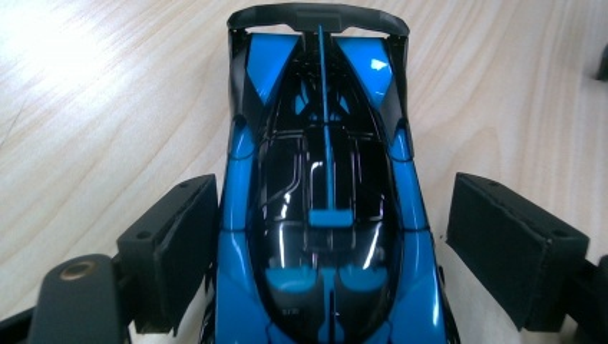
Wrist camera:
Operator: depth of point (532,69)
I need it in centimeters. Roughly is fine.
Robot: ~16 centimetres
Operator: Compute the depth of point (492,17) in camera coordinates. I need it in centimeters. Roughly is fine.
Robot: ~18 centimetres
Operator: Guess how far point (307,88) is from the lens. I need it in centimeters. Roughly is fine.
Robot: ~9 centimetres
